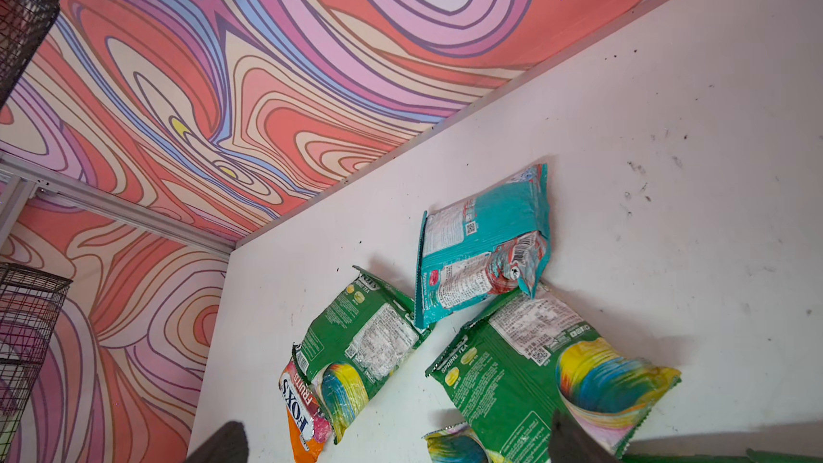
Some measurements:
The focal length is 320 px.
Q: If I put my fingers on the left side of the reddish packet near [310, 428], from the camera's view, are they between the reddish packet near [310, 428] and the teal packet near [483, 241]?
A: No.
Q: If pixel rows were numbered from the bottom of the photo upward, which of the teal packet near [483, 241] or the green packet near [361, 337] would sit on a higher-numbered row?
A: The teal packet.
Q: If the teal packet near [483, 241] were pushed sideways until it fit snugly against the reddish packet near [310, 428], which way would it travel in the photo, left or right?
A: Left.
